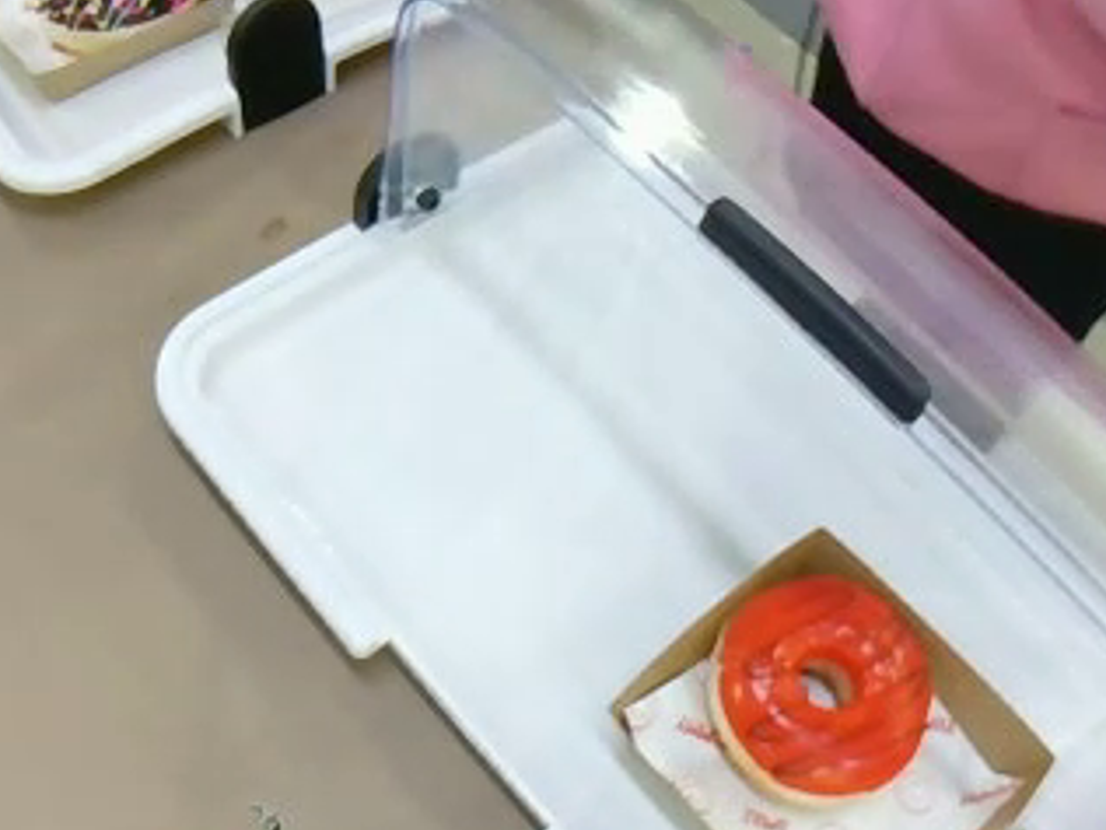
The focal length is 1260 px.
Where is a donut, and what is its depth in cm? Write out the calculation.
Location: (817, 691)
Endpoints: (820, 579), (820, 803)
Size in the image = 803 - 579 = 224 px
Physical size ≈ 9.2 cm
Distance from the camera = focal length · physical size / size in the image = 1260 · 9.2 / 224 = 51.8 cm
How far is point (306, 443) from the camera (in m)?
0.540
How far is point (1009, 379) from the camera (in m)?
0.386
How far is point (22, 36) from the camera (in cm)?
62.6
